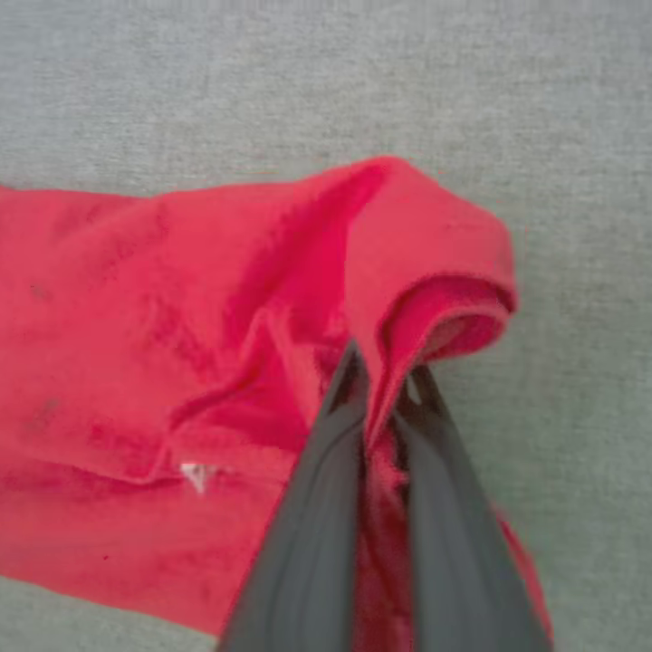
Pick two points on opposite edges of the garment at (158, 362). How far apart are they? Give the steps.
Real size ≈ 14.6 cm
Endpoints: (158, 196), (158, 616)
Apparent size = 616 − 196 = 420 px
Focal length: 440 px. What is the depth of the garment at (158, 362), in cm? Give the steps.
Distance = focal length × real size / apparent size = 440 × 14.6 / 420 = 15.3 cm
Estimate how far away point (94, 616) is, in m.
0.157
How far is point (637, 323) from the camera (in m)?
0.123
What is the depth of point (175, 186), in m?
0.151
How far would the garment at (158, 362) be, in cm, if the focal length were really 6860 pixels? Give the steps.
Distance = focal length × real size / apparent size = 6860 × 14.6 / 420 = 238.5 cm
